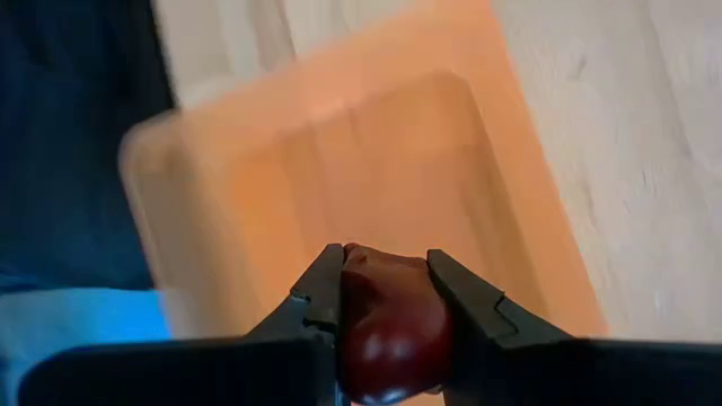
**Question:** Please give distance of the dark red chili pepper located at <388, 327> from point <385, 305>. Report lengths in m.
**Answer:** approx. 0.005 m

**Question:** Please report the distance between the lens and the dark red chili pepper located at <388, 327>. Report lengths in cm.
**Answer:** approx. 7.0 cm

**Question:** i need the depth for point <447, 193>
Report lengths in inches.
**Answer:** approx. 8.4 in

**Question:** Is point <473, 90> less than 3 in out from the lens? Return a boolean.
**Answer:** false

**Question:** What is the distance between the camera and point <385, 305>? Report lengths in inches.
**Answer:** approx. 2.9 in

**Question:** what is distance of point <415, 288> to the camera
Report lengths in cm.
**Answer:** approx. 8.0 cm

